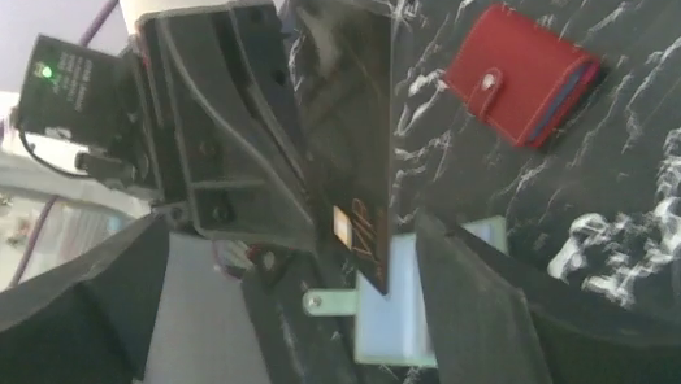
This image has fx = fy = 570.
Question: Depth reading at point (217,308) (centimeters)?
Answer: about 70.7 centimetres

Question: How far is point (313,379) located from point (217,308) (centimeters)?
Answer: about 21.5 centimetres

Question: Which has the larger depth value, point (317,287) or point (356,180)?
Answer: point (317,287)

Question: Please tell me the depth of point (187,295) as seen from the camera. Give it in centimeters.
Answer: about 78.1 centimetres

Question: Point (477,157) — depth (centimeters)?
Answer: about 44.3 centimetres

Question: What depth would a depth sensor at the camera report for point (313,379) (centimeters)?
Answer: about 53.7 centimetres

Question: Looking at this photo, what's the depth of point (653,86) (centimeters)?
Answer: about 35.1 centimetres

